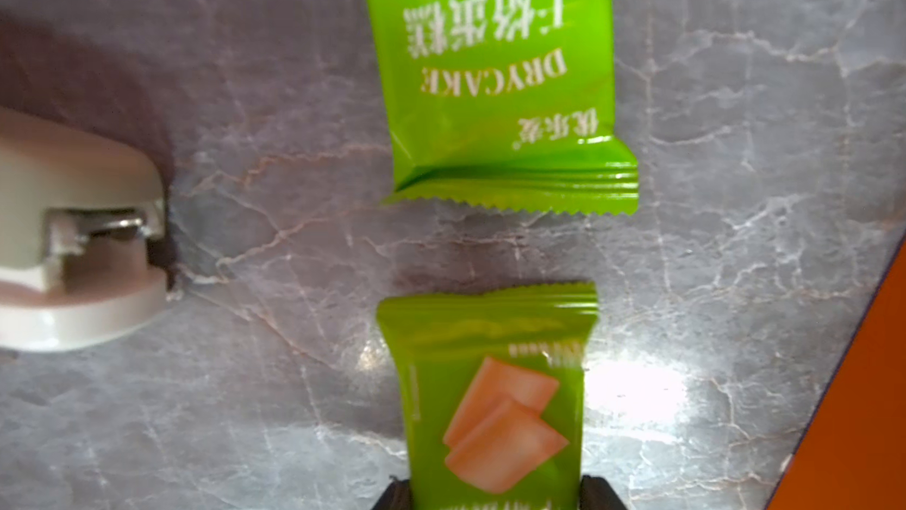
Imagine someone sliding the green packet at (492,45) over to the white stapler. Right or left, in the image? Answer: Left.
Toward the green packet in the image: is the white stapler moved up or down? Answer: Up.
